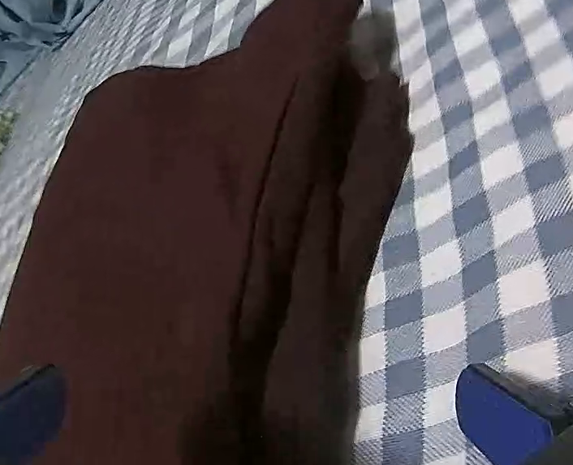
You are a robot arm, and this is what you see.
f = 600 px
Is the spot at (462, 6) at a shallower depth than the spot at (372, 303)?
A. No B. Yes
Answer:
A.
For this image, is the camera closer to the spot at (457, 118) or not, when compared with the spot at (124, 11)?
A. No B. Yes
Answer:
B.
Work out how far the spot at (299, 428) is from the camera's viewpoint.
A. 180 millimetres B. 100 millimetres
Answer:
A.
